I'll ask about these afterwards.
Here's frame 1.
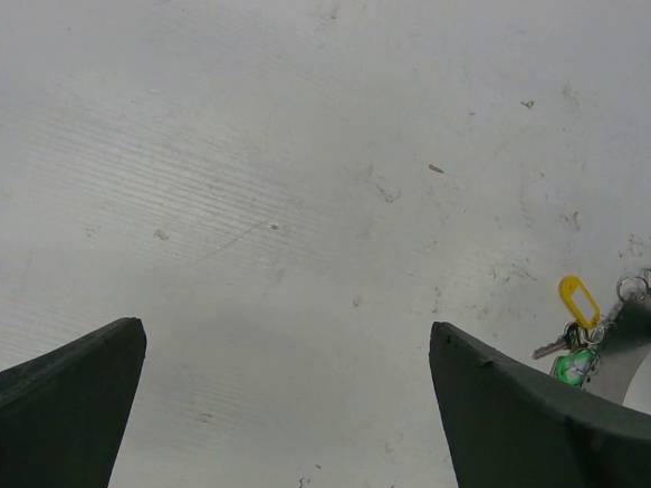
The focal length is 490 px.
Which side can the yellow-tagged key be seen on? right
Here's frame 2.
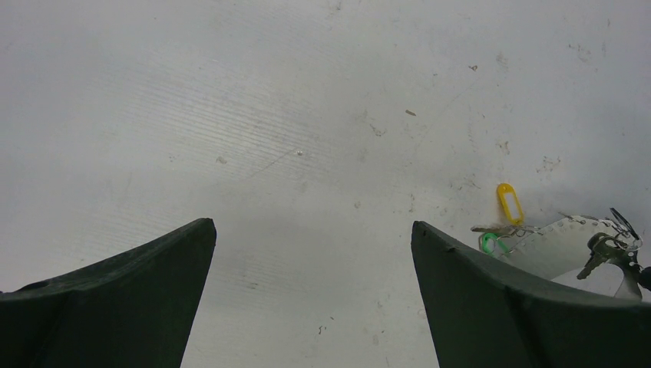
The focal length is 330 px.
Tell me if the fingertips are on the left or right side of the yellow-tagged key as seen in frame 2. left
